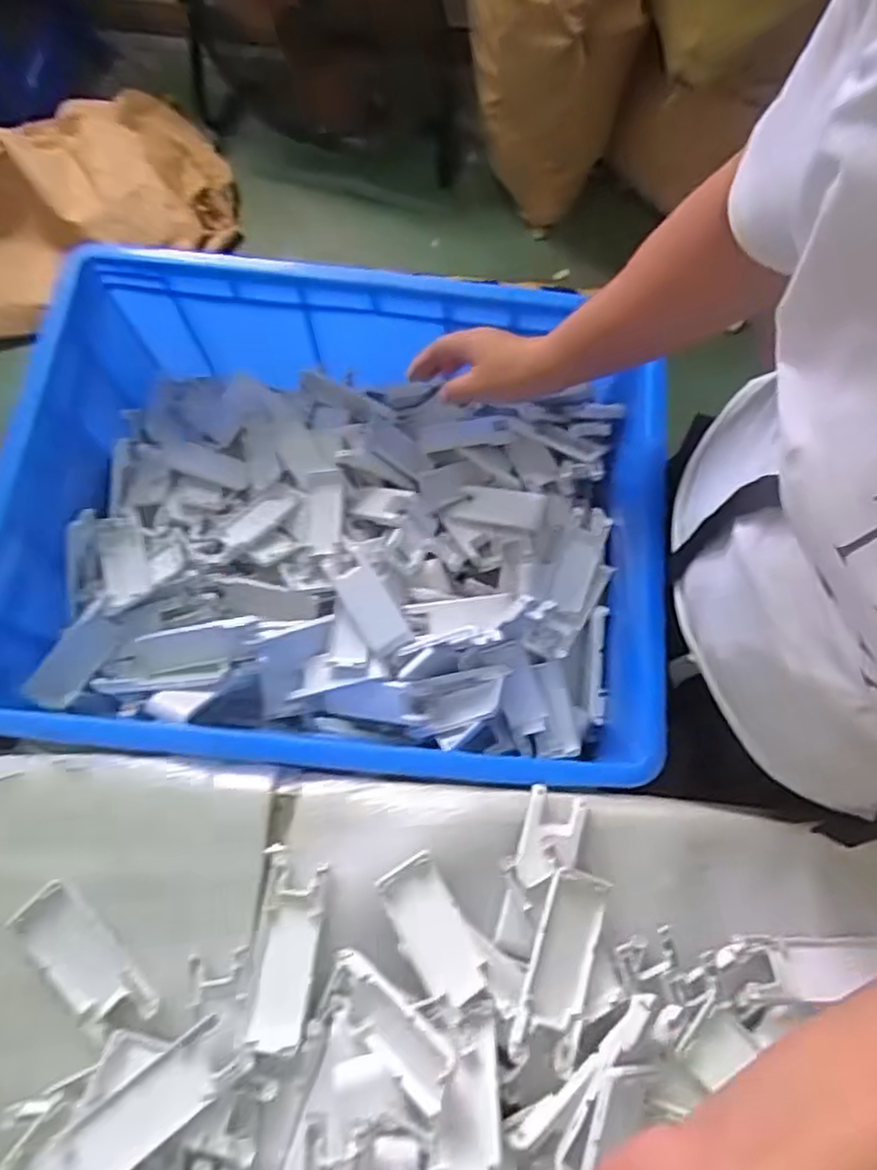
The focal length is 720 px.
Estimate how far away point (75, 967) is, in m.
0.447
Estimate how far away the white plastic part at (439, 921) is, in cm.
44.9
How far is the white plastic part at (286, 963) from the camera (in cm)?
45.1
